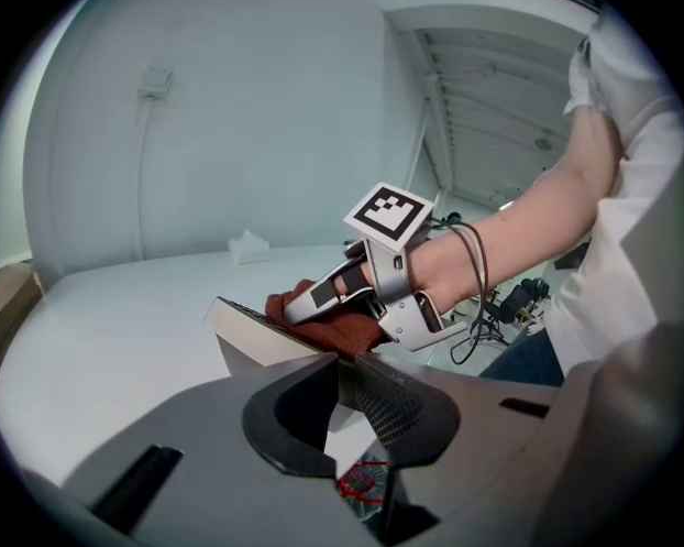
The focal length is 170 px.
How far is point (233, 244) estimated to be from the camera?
0.41m

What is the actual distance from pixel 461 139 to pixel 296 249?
3412mm

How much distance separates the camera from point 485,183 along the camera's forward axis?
2.98 m

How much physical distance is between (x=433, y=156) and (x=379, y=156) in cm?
255.3

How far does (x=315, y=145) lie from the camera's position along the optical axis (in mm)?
633

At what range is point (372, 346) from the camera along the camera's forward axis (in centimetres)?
15.5

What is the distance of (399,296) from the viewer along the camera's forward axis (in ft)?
0.44

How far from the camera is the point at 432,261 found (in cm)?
13.4

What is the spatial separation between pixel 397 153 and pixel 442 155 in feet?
7.18

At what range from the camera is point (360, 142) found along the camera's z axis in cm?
83.7

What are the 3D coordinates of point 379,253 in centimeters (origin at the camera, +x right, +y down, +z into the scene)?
(3.2, -1.7, 13.6)

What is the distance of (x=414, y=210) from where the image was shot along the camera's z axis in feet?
0.45

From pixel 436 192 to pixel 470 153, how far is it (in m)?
1.74

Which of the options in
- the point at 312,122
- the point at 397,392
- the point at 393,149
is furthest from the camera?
the point at 393,149

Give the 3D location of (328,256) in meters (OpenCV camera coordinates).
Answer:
(-0.053, -0.064, 0.641)

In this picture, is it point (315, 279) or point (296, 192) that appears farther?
point (296, 192)

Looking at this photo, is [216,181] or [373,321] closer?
[373,321]

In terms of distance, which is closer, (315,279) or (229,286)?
(229,286)

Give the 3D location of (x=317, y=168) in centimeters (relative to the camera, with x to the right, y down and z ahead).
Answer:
(-11.7, -49.3, 70.4)

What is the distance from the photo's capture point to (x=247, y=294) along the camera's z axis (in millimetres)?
321

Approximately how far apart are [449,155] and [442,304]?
3.89 m

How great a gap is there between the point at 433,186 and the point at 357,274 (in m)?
4.67

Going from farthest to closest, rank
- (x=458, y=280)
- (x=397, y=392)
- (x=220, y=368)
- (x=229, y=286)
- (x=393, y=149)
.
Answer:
1. (x=393, y=149)
2. (x=229, y=286)
3. (x=220, y=368)
4. (x=458, y=280)
5. (x=397, y=392)
